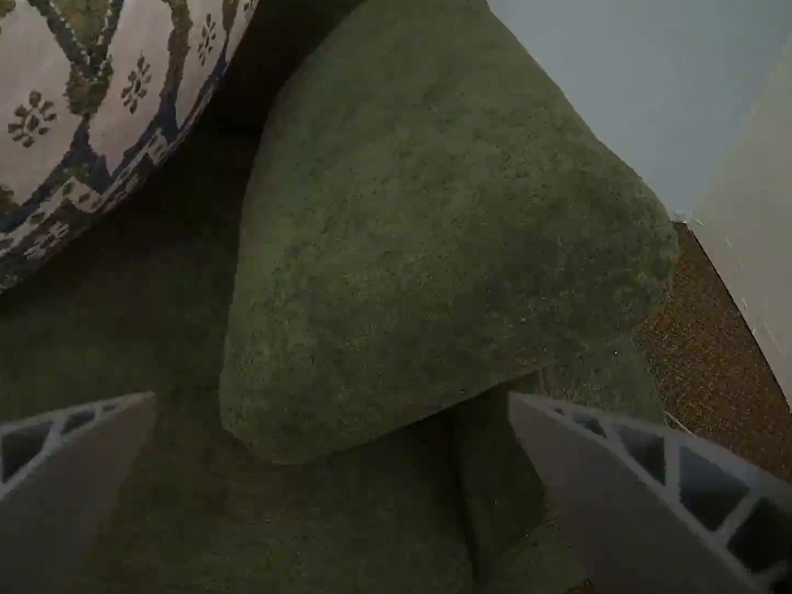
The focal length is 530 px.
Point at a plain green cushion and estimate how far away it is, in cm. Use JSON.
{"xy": [440, 231], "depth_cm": 27.4}
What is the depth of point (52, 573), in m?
0.072
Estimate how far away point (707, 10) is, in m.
1.030
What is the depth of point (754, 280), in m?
1.206
